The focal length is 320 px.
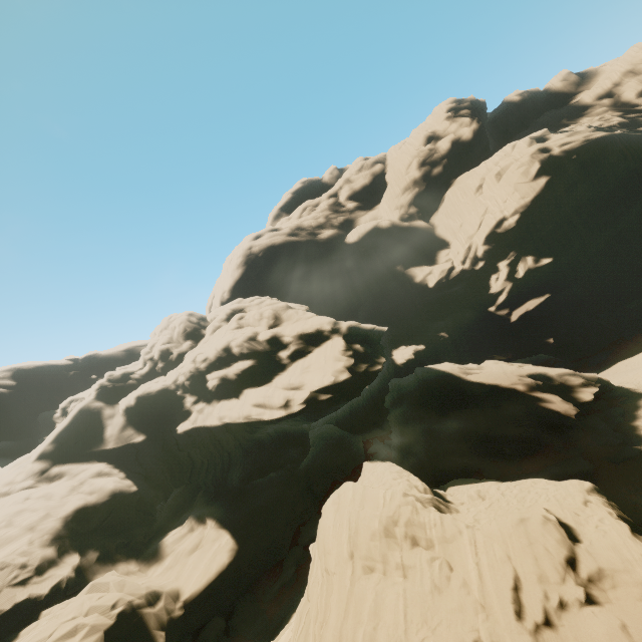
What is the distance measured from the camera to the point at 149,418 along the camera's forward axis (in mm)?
34812

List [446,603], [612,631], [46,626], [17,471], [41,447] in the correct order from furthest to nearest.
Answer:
[41,447] → [17,471] → [46,626] → [446,603] → [612,631]

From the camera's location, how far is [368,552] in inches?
541

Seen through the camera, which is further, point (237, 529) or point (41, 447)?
point (41, 447)

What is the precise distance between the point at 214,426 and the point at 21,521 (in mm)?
14512

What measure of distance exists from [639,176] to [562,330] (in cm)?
2793

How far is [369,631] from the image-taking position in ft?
36.0

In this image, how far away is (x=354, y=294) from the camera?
7688 cm

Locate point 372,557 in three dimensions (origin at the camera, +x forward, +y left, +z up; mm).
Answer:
(13531, -2178, -9958)

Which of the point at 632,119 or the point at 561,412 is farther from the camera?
the point at 632,119

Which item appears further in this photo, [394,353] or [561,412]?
[394,353]

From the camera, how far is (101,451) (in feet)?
107

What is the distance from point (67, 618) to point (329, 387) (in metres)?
19.9

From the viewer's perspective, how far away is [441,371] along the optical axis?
3519 cm

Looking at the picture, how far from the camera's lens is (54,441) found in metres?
33.1

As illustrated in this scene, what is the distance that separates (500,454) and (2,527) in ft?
128

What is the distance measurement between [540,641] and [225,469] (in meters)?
27.2

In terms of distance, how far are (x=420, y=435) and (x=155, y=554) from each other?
24.6m

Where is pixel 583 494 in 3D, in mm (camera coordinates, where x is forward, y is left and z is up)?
(14648, -11971, -7896)

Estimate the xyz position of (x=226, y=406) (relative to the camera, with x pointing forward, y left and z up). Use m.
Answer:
(29.94, 8.84, -8.00)

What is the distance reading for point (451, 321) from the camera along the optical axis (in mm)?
60625

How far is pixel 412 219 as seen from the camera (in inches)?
3046

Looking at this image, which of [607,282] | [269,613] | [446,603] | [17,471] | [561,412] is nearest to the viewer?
[446,603]
